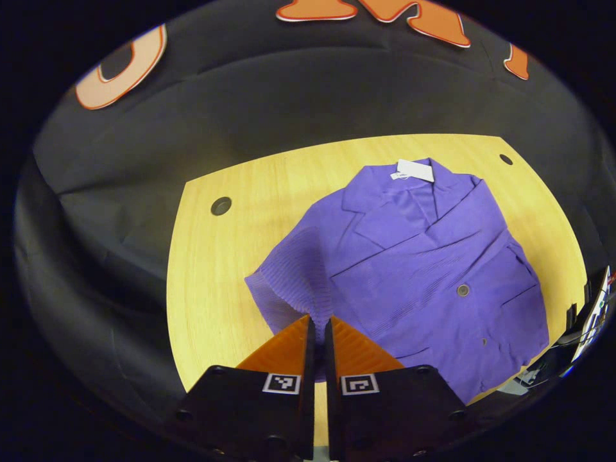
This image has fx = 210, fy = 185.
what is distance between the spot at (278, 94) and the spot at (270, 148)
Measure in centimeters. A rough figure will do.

18 cm.

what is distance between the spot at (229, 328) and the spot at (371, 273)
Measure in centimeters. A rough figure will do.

27 cm.

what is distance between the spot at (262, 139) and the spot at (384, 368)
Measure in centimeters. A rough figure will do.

50 cm.

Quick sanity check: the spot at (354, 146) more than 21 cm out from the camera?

Yes.

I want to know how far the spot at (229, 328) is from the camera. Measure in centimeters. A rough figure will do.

31 cm.

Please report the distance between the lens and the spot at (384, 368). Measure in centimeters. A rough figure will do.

7 cm.

